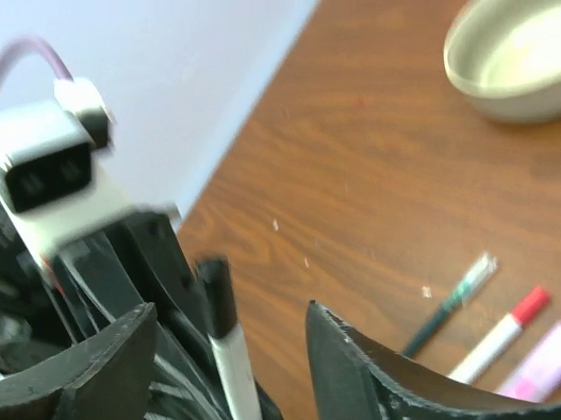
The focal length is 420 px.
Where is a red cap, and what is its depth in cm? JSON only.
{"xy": [538, 298], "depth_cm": 30.9}
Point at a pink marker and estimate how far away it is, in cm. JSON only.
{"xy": [538, 376], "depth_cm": 28.5}
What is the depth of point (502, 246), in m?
0.350
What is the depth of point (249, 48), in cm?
72.8
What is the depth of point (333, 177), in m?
0.527
